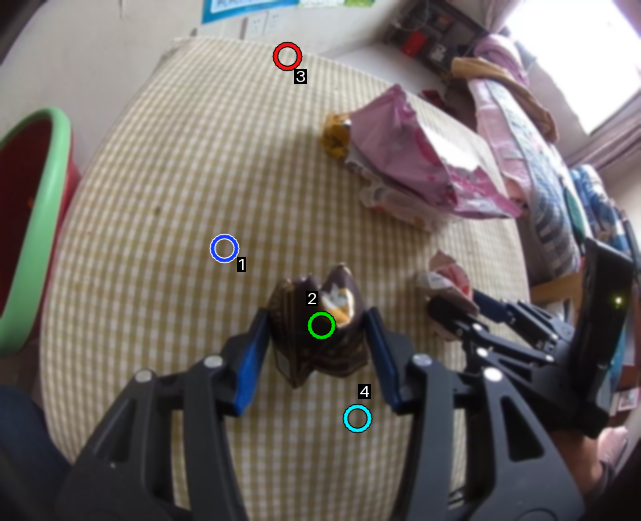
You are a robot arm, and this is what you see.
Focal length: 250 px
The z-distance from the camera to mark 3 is 249 mm.
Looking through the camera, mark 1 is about 152 mm away.
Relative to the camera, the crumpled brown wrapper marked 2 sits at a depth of 94 mm.
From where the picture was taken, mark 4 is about 143 mm away.
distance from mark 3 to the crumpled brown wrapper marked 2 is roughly 328 mm
